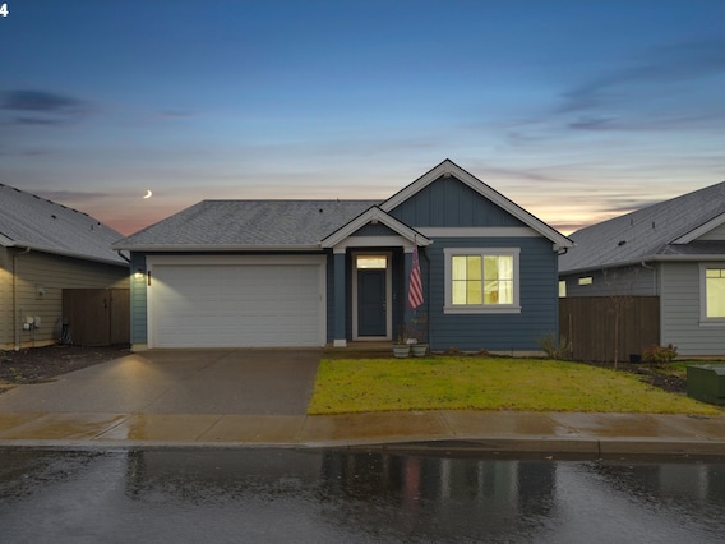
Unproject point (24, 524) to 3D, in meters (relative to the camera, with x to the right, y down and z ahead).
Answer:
(-2.91, 2.17, 5.56)

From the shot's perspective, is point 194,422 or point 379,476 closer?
point 379,476

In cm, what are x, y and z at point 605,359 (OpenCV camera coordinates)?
(707, 254, 1887)

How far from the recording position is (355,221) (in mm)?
17890

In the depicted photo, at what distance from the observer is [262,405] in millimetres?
11162

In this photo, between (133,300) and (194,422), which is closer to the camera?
(194,422)

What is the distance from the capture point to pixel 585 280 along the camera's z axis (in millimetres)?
24958

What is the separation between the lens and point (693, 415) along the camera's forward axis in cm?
1059

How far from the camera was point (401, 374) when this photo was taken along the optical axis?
46.2 feet

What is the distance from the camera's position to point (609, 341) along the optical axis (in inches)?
745

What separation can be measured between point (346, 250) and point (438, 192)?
332 centimetres

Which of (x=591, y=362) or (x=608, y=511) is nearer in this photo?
(x=608, y=511)

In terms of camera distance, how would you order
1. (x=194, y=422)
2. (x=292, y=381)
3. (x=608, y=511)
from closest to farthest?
(x=608, y=511)
(x=194, y=422)
(x=292, y=381)

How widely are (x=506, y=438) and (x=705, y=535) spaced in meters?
3.36

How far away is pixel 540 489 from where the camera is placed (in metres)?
6.80

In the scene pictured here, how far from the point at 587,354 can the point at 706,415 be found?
8.41 metres

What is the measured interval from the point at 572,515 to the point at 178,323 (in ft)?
50.8

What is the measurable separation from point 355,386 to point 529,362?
6.31m

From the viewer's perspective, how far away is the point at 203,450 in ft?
27.6

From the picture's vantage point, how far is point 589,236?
2997 cm

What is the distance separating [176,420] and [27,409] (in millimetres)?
2815

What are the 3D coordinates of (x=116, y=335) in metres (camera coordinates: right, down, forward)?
(-8.64, 2.22, 22.70)

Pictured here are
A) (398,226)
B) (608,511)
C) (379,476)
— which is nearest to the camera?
(608,511)
